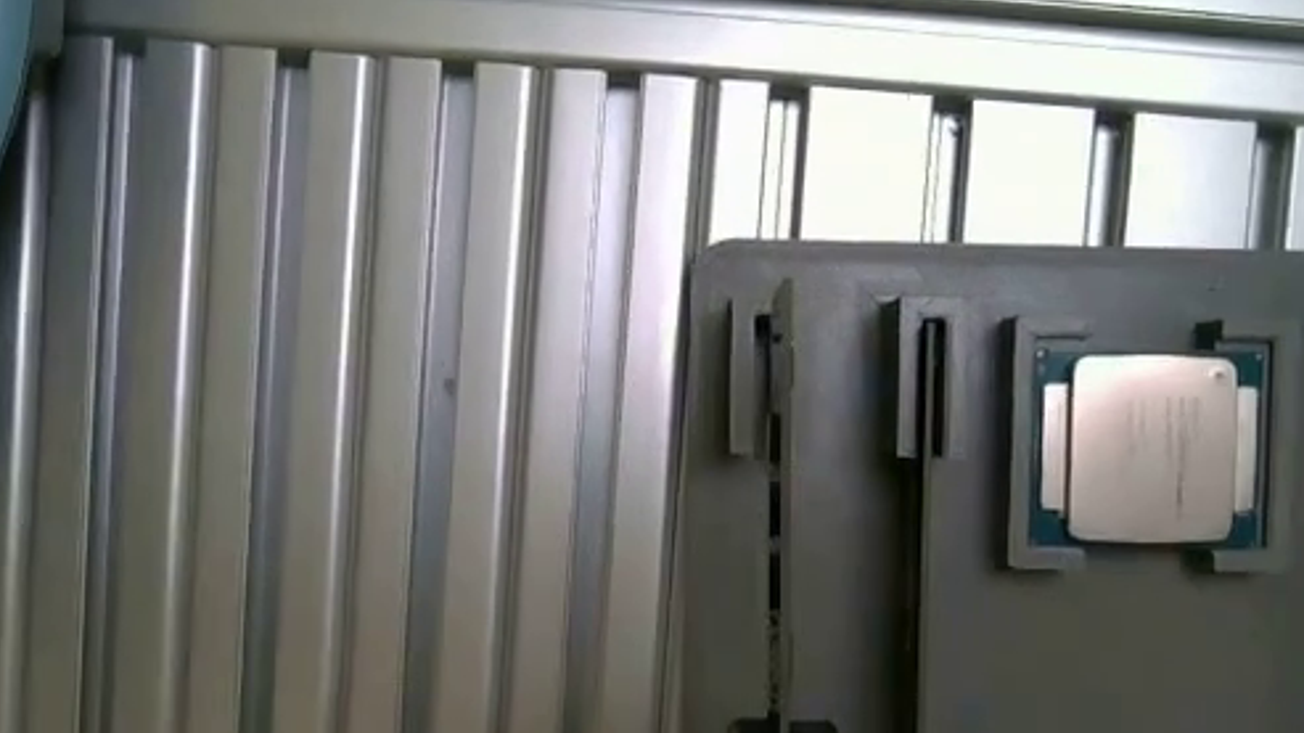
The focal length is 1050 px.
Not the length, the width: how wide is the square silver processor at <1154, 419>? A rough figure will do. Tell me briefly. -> About 4 centimetres, judging by the image.
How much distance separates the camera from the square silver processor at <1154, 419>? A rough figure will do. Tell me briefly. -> Depth: 24 centimetres.
